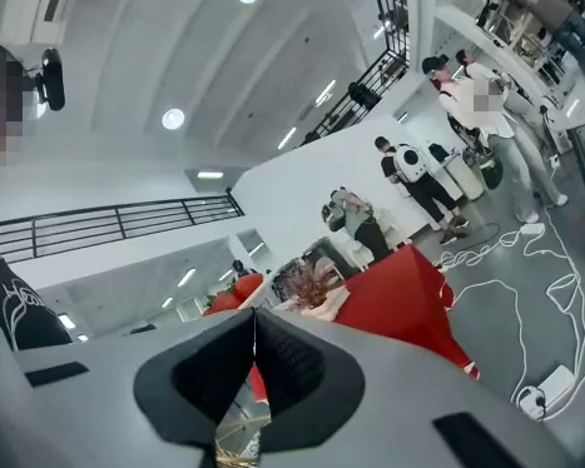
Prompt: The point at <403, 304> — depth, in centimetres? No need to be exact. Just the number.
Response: 51

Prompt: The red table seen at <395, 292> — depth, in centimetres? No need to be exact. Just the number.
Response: 63

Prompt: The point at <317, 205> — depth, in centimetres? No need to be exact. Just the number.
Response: 408

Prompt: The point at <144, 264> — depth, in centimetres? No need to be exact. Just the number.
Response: 267

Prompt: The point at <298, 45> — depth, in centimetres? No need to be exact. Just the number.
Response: 453

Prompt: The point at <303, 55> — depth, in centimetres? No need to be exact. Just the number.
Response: 497

